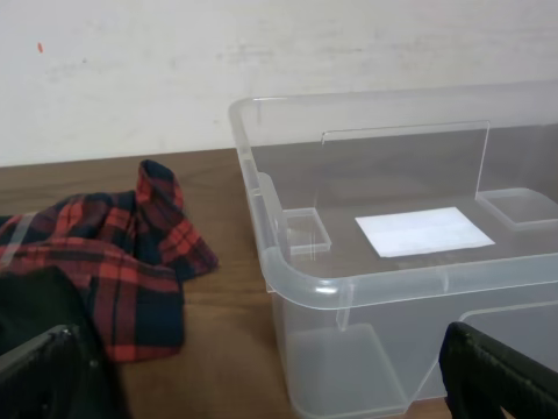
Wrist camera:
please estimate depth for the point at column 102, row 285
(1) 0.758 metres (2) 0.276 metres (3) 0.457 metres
2
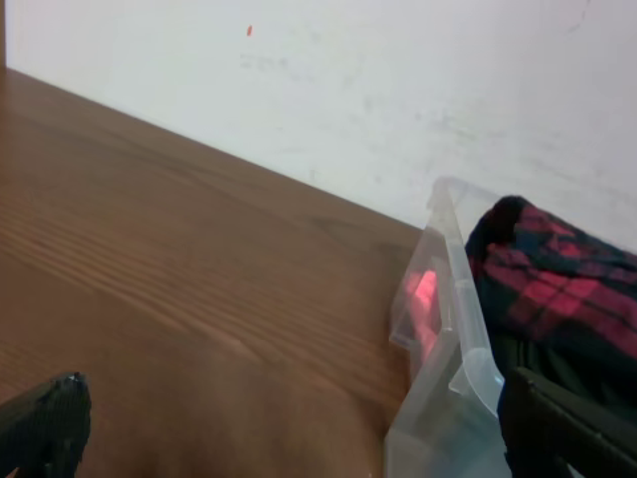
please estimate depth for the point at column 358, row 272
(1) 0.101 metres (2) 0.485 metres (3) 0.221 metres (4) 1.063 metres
2
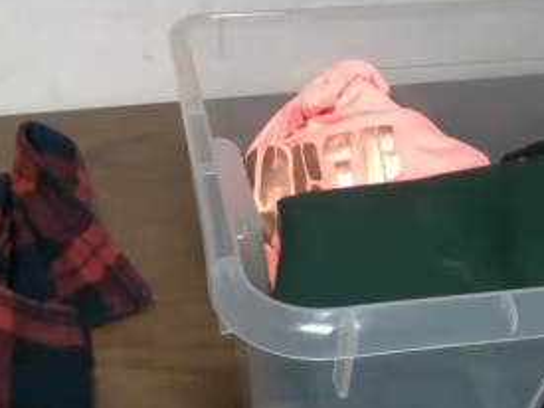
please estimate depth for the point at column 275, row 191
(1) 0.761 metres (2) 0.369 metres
2
